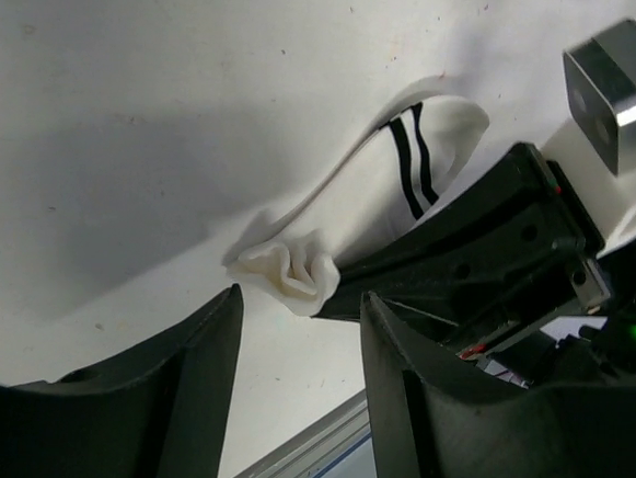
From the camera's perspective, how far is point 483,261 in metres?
0.187

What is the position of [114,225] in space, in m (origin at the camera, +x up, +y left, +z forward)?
(0.005, 0.068, 0.143)

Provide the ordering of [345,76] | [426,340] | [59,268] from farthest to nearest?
[345,76] → [59,268] → [426,340]

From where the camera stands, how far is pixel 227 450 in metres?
0.256

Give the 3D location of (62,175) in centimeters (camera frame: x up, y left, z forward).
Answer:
(1.8, 7.5, 12.5)

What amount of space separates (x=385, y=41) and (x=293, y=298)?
124 millimetres

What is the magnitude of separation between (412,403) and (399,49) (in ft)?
0.565

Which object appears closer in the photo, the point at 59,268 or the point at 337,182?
the point at 59,268

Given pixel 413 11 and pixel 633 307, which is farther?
pixel 633 307

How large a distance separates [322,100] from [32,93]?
10.4 centimetres

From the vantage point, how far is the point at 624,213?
163 mm

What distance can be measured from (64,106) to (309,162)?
0.324 feet

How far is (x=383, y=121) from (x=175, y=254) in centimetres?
11.8

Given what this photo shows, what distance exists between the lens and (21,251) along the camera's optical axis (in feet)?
0.417

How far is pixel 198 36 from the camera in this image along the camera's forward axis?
13.3cm

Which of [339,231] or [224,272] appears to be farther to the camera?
[339,231]

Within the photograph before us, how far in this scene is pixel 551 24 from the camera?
0.278m

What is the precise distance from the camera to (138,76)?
0.416 ft

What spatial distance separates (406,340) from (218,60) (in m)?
0.107

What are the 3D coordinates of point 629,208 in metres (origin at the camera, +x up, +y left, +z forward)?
(0.011, -0.119, 0.162)

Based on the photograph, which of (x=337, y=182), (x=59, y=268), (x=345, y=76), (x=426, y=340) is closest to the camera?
(x=426, y=340)

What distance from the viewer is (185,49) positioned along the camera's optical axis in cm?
13.2

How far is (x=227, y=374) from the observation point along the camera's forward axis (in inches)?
4.85
